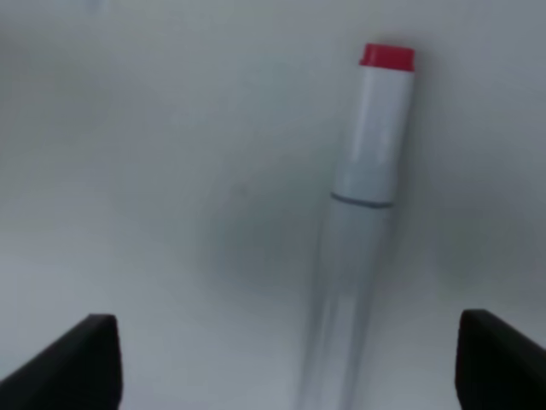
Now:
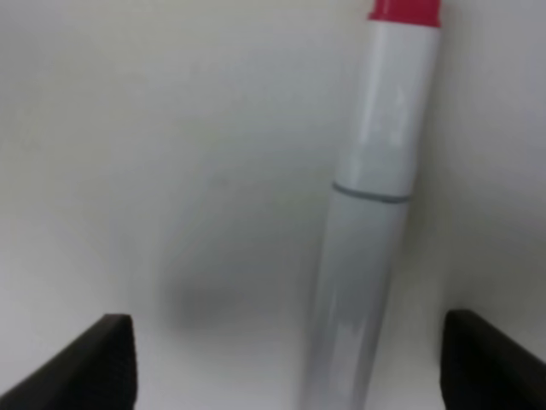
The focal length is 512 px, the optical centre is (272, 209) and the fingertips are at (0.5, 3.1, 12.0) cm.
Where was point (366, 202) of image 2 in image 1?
[356, 208]
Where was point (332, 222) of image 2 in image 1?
[329, 224]
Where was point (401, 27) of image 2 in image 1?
[384, 72]
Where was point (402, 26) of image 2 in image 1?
[384, 71]
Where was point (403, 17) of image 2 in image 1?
[385, 64]
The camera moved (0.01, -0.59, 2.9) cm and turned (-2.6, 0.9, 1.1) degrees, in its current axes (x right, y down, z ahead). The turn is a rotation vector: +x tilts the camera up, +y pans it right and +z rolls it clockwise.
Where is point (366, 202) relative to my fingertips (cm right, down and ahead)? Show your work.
In image 1: (356, 208)
Lens distortion: small
Without the rotation = (356, 208) rotated by (2.6, -0.9, -1.1) degrees = (348, 183)
Disparity in y = 183 − 202 = -19 px
Pixels from centre = 183 − 209 = -26 px
Depth = (focal length × move down − pixels from centre × move ahead) ÷ disparity = (512 × (-0.59) − (-26) × 2.9) ÷ (-19) = (-302.08 − (-75.4)) ÷ (-19) = -226.68 ÷ (-19) = 11.9 cm
Right of the camera = (x − centre x) × depth ÷ focal length = (366 − 272) × 11.9 ÷ 512 = 2.2 cm
Down from the camera = (y − centre y) × depth ÷ focal length = (202 − 209) × 11.9 ÷ 512 = -0.2 cm
Offset = (right, down, depth) − fingertips = (2.2, -0.2, 11.9) − (0.5, 3.1, 12.0) = (1.7, -3.3, -0.1) cm
Would the fingertips close on that exact spot? no
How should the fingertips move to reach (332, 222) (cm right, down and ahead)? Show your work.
In image 1: (329, 224)
Lens distortion: small
Without the rotation = (329, 224) rotated by (2.6, -0.9, -1.1) degrees = (321, 200)
Disparity in y = 200 − 222 = -22 px
Pixels from centre = 200 − 209 = -9 px
Depth = (focal length × move down − pixels from centre × move ahead) ÷ disparity = (512 × (-0.59) − (-9) × 2.9) ÷ (-22) = (-302.08 − (-26.1)) ÷ (-22) = -275.98 ÷ (-22) = 12.5 cm
Right of the camera = (x − centre x) × depth ÷ focal length = (332 − 272) × 12.5 ÷ 512 = 1.5 cm
Down from the camera = (y − centre y) × depth ÷ focal length = (222 − 209) × 12.5 ÷ 512 = 0.3 cm
Offset = (right, down, depth) − fingertips = (1.5, 0.3, 12.5) − (0.5, 3.1, 12.0) = (1.0, -2.8, 0.5) cm
Would the fingertips close on that exact spot? no
